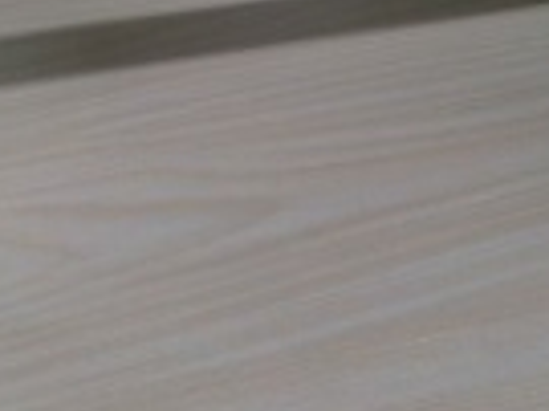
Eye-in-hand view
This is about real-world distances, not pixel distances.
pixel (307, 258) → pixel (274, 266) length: 0.3 inches.
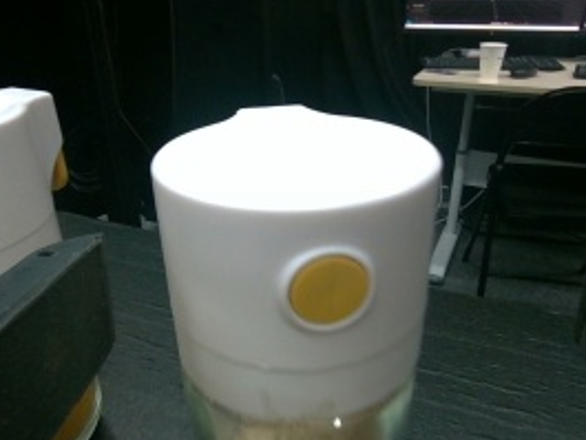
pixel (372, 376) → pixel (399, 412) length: 0.8 inches.
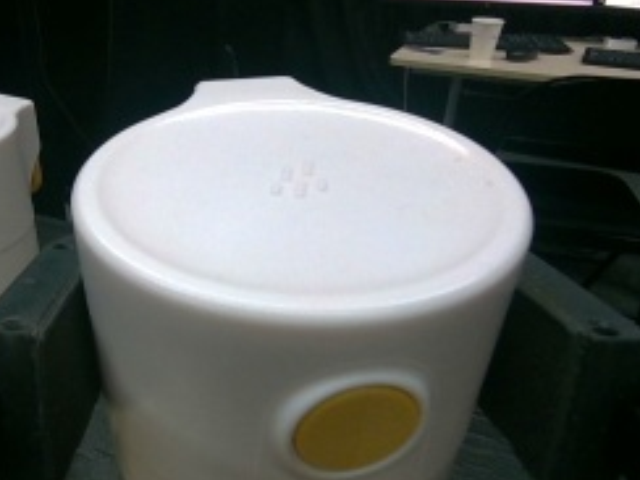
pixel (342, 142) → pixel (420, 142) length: 0.5 inches.
